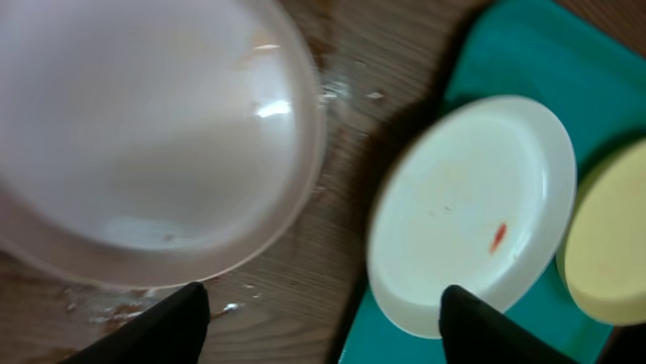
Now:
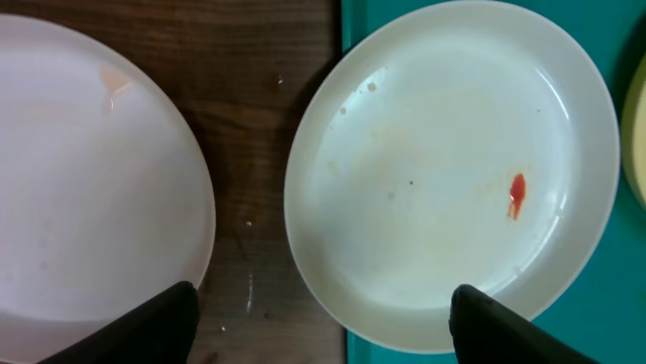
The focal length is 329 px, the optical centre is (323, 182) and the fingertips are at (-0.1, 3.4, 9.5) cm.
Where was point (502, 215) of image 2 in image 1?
[484, 248]
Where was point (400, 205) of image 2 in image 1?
[435, 221]
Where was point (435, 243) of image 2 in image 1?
[441, 255]
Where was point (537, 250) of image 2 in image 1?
[494, 279]
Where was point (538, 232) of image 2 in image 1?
[499, 266]
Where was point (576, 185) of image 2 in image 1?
[532, 243]
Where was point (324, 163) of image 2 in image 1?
[407, 176]
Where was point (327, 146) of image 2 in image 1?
[410, 164]
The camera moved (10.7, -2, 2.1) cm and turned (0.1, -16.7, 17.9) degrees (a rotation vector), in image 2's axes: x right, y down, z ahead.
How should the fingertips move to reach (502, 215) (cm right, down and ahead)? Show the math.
Match in image 1: (484, 248)
Lens distortion: small
Corrected for the turn = (484, 248) rotated by (-0.1, 16.7, -17.9) degrees = (643, 182)
Parallax in x = 643 − 502 = 141 px
Pixels from centre = 643 − 323 = 320 px
Depth = (focal length × move right − pixels from centre × move ahead) ÷ parallax = (329 × 10.7 − 320 × 2.1) ÷ 141 = (3520.3 − 672) ÷ 141 = 2848.3 ÷ 141 = 20.2 cm
Right of the camera = (x − centre x) × depth ÷ focal length = (502 − 323) × 20.2 ÷ 329 = 11.0 cm
Down from the camera = (y − centre y) × depth ÷ focal length = (215 − 182) × 20.2 ÷ 329 = 2.0 cm
Offset = (right, down, depth) − fingertips = (11.0, 2.0, 20.2) − (-0.1, 3.4, 9.5) = (11.1, -1.4, 10.7) cm
Between the fingers? no
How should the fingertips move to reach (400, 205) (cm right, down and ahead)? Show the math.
Match in image 1: (435, 221)
Lens distortion: small
Corrected for the turn = (435, 221) rotated by (-0.1, 16.7, -17.9) degrees = (564, 169)
Parallax in x = 564 − 400 = 164 px
Pixels from centre = 564 − 323 = 241 px
Depth = (focal length × move right − pixels from centre × move ahead) ÷ parallax = (329 × 10.7 − 241 × 2.1) ÷ 164 = (3520.3 − 506.1) ÷ 164 = 3014.2 ÷ 164 = 18.4 cm
Right of the camera = (x − centre x) × depth ÷ focal length = (400 − 323) × 18.4 ÷ 329 = 4.3 cm
Down from the camera = (y − centre y) × depth ÷ focal length = (205 − 182) × 18.4 ÷ 329 = 1.3 cm
Offset = (right, down, depth) − fingertips = (4.3, 1.3, 18.4) − (-0.1, 3.4, 9.5) = (4.4, -2.1, 8.9) cm
Between the fingers? no
